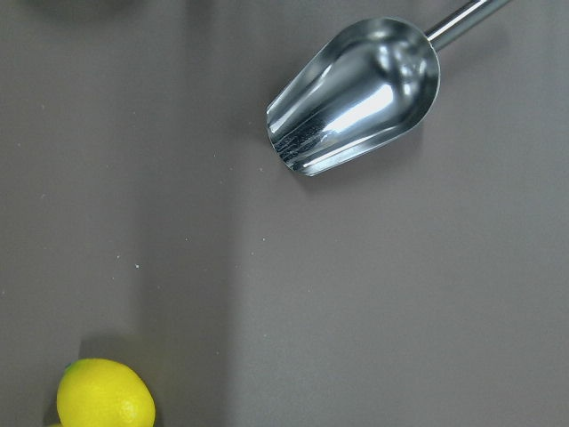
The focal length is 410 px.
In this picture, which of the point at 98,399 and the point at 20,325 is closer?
the point at 98,399

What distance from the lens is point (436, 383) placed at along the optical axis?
1.236ft

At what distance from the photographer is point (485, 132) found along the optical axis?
36.8 centimetres

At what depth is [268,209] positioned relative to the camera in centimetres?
37.5

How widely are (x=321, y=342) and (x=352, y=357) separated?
31 millimetres

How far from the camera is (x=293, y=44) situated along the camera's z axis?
1.215ft

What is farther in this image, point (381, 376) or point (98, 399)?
point (381, 376)

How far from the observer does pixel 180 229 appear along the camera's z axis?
14.86 inches

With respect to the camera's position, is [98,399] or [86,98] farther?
[86,98]

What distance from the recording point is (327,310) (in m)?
0.38

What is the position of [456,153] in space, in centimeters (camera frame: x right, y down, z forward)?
(15.3, -5.3, 36.9)

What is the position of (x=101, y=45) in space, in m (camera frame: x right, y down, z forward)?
(-0.167, -0.152, 0.374)

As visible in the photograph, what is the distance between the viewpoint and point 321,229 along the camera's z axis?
37.4 cm

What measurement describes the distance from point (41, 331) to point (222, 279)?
178 mm

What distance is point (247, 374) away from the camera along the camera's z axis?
380 mm

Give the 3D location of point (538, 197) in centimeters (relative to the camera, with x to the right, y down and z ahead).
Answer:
(22.7, -1.4, 36.9)

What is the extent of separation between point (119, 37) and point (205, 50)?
80mm

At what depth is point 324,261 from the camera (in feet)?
1.23

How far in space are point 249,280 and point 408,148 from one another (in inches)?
7.39

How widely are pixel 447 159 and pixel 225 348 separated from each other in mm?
266

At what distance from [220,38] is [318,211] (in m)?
0.18
